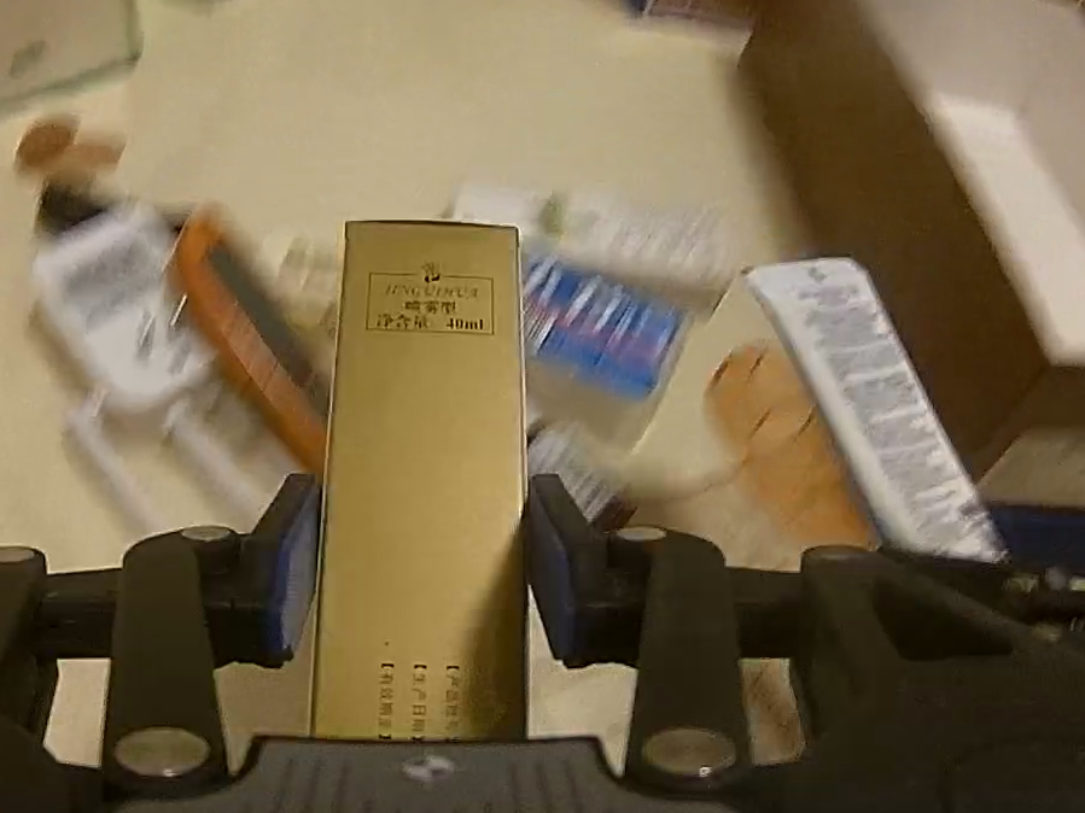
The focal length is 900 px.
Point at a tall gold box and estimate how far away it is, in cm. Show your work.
Location: (421, 590)
Endpoints: (326, 481), (524, 481)
Size in the image = 524 − 326 = 198 px
Actual size ≈ 3.3 cm
Depth = focal length × actual size / size in the image = 900 × 3.3 / 198 = 15.0 cm
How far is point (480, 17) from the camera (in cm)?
55.1
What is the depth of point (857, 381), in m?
0.220
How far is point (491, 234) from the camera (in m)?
0.175
